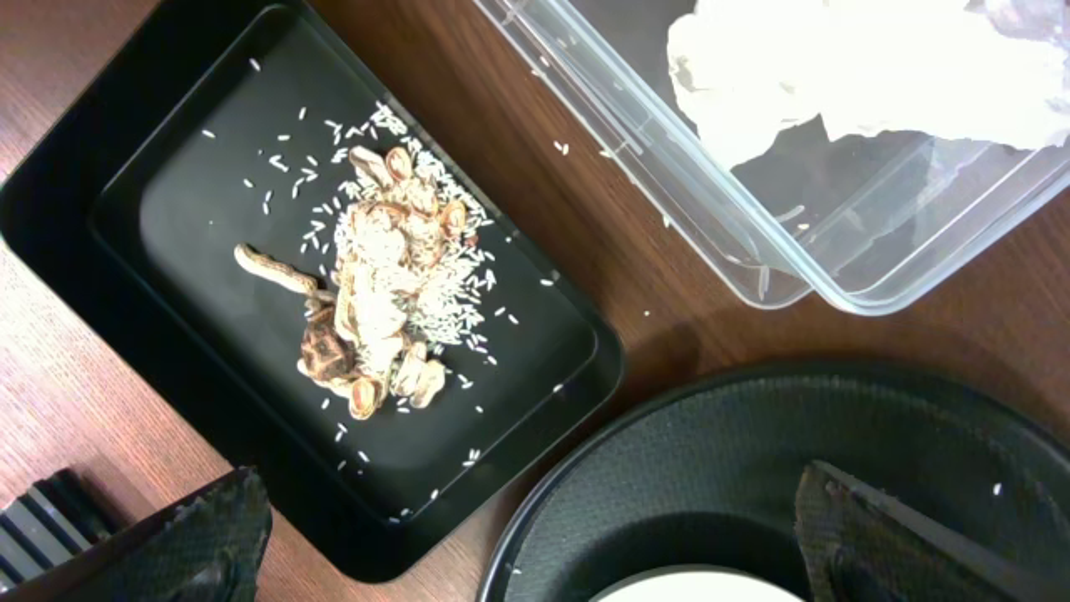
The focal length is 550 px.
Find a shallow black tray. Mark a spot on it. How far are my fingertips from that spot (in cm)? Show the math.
Where the fingertips would meet: at (531, 494), depth ≈ 9.5 cm
Shallow black tray: at (131, 208), depth ≈ 29.2 cm
Ahead = object depth - fingertip depth = 29.2 - 9.5 = 19.7 cm
Right of the fingertips ≈ -22.0 cm
Down from the fingertips ≈ -8.5 cm
Straight-line distance = sqrt(ahead^2 + right^2 + down^2) = sqrt(19.7^2 + (-22.0)^2 + (-8.5)^2) = 30.7 cm
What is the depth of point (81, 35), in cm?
28.2
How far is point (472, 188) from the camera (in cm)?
27.8
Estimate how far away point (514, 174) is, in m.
0.285
